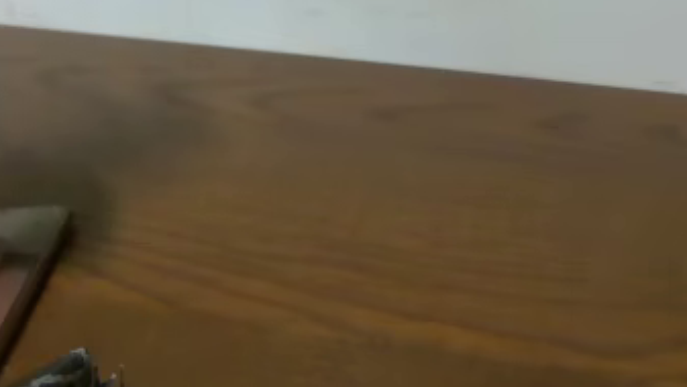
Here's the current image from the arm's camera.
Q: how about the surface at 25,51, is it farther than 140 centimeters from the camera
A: No
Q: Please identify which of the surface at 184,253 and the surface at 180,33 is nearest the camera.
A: The surface at 184,253
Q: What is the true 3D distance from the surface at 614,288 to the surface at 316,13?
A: Roughly 37.0 centimeters
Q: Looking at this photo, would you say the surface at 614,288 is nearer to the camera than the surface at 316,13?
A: Yes
